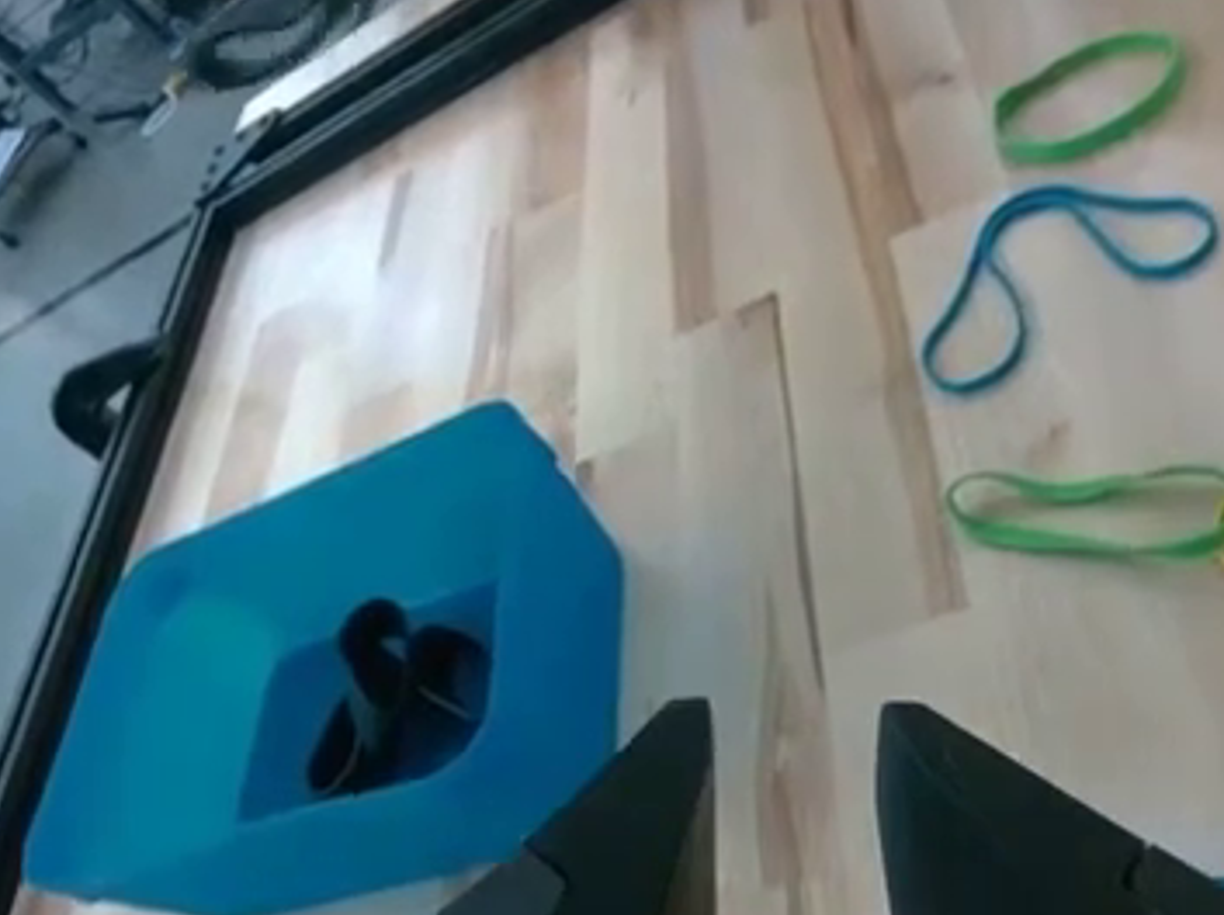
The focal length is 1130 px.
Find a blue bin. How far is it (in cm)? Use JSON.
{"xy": [220, 802], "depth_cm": 40.9}
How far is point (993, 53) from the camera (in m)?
0.417
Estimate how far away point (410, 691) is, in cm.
37.0
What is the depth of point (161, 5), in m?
3.695
